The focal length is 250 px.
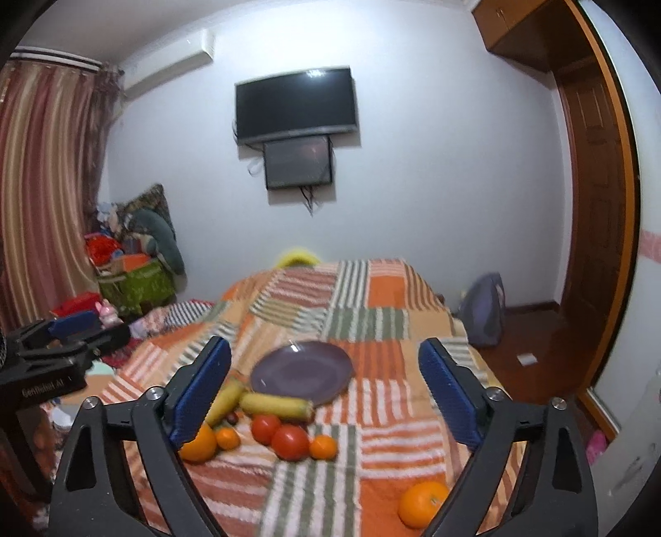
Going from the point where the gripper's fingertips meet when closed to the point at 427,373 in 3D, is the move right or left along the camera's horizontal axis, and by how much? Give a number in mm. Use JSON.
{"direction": "right", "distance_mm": 47}

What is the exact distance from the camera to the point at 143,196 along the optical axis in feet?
4.606

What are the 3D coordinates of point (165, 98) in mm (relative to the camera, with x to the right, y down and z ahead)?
(-1169, -1307, 1295)

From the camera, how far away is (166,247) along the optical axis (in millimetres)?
1495

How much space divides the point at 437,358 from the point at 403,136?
5.012 ft

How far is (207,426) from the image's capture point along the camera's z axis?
277 millimetres

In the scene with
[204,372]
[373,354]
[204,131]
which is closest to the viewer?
[204,372]

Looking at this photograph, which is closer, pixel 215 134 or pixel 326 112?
pixel 326 112

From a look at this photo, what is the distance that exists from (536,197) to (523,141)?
40.9 cm

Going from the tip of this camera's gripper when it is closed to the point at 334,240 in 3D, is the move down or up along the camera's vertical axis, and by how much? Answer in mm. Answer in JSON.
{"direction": "up", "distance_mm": 236}

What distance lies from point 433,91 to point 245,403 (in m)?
1.760

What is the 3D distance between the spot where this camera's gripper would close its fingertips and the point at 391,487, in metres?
0.241

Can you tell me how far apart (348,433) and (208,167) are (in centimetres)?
165.2

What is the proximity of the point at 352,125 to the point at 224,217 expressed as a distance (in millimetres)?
967

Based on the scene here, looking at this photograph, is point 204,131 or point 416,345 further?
point 204,131

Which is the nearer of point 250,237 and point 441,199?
point 441,199

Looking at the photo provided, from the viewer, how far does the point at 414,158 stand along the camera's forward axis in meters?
1.330

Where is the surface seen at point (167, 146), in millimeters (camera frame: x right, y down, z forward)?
(-1101, -907, 1408)

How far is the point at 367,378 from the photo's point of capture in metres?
0.415

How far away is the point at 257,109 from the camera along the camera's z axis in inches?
49.26

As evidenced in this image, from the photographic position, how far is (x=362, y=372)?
432 mm

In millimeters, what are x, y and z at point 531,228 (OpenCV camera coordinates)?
(1494, -327, 1356)

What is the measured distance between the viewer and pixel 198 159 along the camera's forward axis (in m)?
1.429

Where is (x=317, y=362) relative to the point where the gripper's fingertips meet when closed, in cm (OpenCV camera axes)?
(-1.1, 13.5, 34.5)

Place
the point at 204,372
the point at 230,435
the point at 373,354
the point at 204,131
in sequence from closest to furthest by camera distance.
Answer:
the point at 204,372
the point at 230,435
the point at 373,354
the point at 204,131

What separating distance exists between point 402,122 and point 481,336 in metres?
1.336

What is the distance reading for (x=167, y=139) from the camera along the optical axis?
1.392 m
